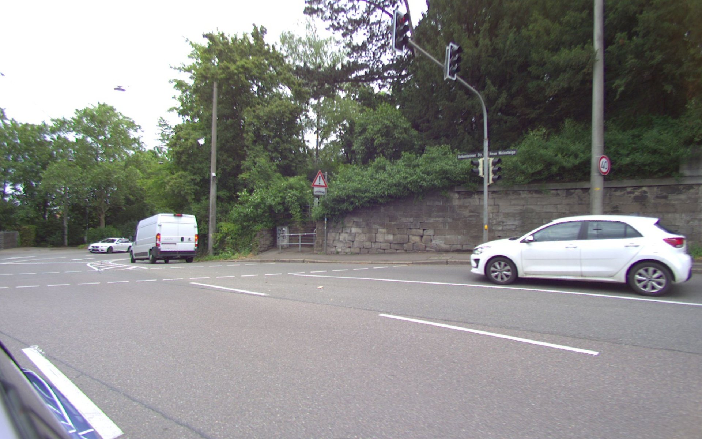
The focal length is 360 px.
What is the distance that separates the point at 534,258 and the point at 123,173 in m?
53.0

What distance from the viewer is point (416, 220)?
47.1 ft

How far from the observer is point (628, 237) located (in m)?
6.79

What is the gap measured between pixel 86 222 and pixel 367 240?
52.8 meters

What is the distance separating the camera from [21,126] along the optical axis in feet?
148

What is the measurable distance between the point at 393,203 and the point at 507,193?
430cm

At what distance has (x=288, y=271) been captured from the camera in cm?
1261

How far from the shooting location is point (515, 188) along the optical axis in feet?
43.4

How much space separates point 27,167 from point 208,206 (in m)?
32.6

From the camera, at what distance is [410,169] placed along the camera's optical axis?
48.7 feet

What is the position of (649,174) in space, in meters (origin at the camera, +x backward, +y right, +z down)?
(-11.30, 9.40, -1.32)

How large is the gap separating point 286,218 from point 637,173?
660 inches

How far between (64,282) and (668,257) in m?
14.6

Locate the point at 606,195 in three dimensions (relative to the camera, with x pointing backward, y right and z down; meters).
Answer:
(-11.51, 8.21, -0.71)

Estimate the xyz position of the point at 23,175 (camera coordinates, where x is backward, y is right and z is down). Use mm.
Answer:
(-40480, -35708, -4599)

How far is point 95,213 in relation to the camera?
167ft

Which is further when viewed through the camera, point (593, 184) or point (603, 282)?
point (593, 184)

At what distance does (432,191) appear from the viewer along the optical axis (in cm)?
1434

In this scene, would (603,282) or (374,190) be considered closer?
(603,282)

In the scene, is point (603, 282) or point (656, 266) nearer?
point (656, 266)

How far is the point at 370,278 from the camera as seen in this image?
10050 mm

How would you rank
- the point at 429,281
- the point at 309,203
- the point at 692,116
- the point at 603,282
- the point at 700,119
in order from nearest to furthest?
the point at 603,282, the point at 429,281, the point at 700,119, the point at 692,116, the point at 309,203

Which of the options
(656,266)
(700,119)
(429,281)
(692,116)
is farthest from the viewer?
(692,116)
